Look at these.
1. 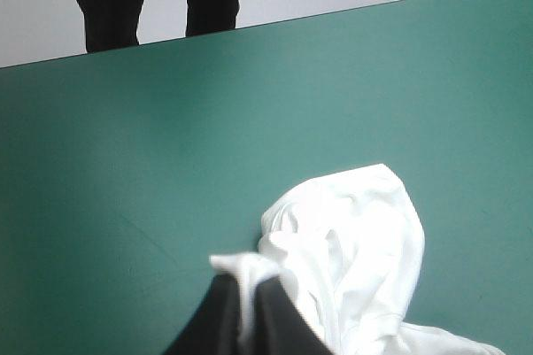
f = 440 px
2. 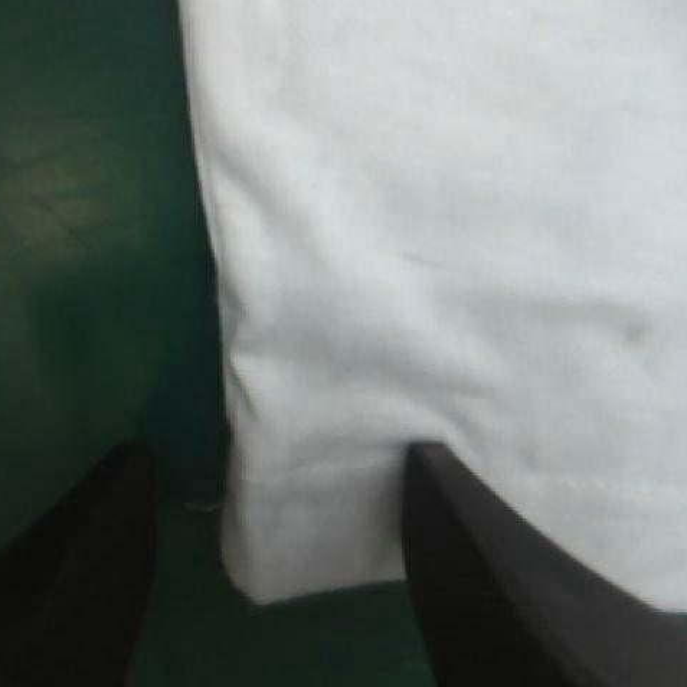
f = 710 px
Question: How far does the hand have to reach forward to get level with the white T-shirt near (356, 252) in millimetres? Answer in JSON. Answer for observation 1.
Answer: {"value_mm": 278}

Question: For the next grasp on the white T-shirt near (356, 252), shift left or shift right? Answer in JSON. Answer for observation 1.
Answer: {"value": "right"}

